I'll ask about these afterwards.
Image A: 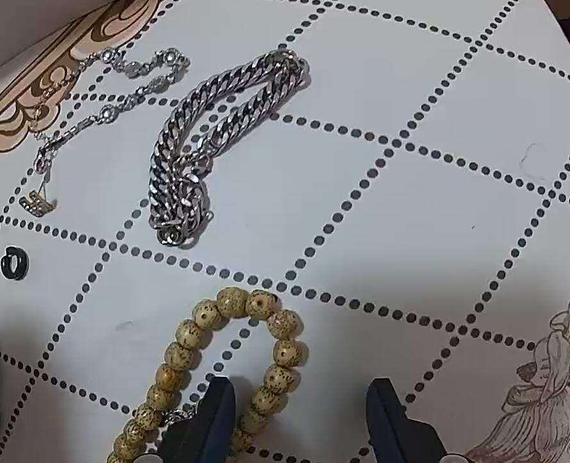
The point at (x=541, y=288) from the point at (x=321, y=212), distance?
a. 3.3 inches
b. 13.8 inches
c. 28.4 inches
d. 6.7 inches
a
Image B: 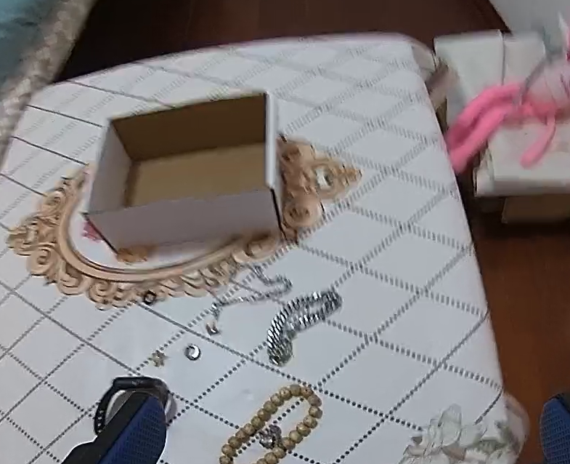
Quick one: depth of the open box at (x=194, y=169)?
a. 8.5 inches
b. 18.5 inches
b
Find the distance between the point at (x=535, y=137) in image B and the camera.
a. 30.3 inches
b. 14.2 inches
a
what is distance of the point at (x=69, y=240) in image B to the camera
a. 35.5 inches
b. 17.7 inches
b
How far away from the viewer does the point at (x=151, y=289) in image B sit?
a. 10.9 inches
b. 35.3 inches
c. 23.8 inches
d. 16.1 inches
d
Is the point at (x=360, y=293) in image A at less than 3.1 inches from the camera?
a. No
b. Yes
a
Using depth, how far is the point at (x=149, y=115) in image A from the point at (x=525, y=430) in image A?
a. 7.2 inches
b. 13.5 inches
a
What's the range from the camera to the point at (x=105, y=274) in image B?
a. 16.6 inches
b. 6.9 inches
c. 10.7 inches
a
